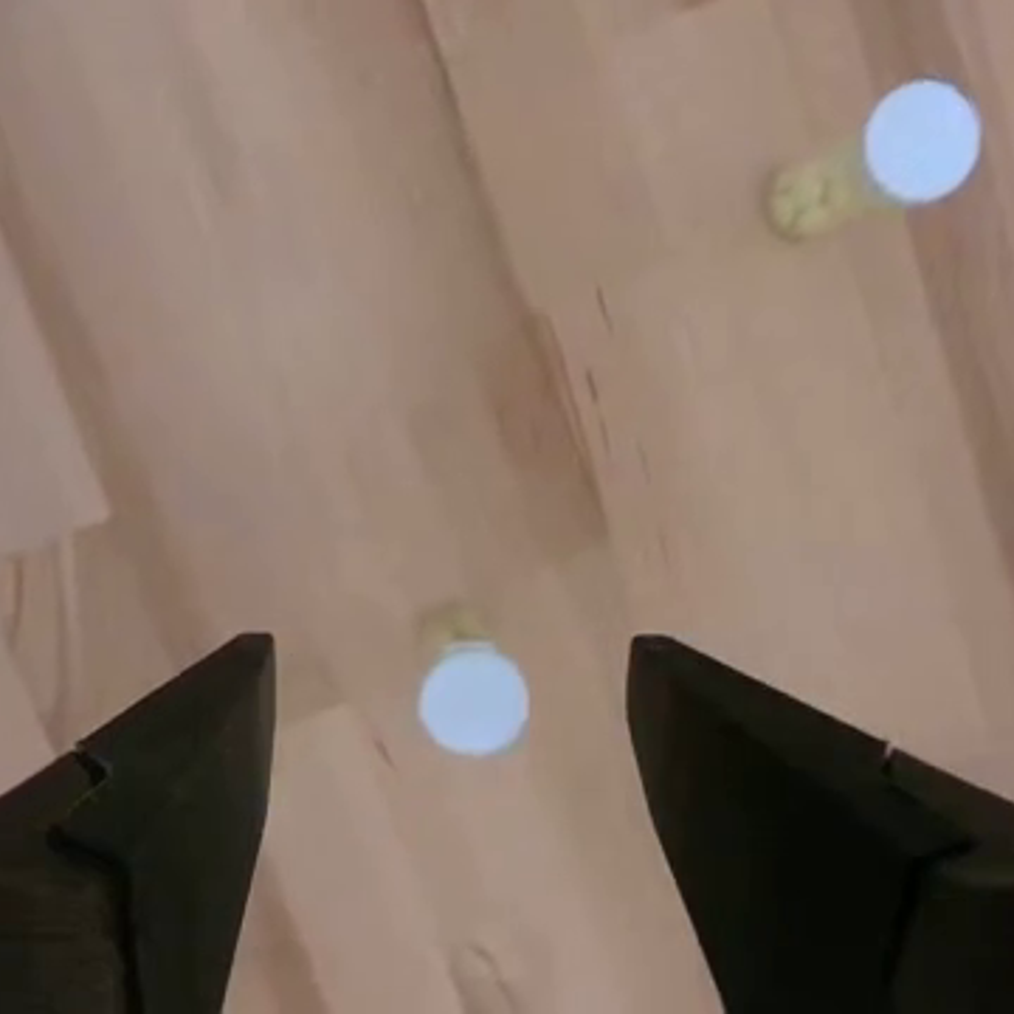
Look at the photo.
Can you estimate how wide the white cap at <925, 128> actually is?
1.0 inches
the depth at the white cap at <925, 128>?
8.0 inches
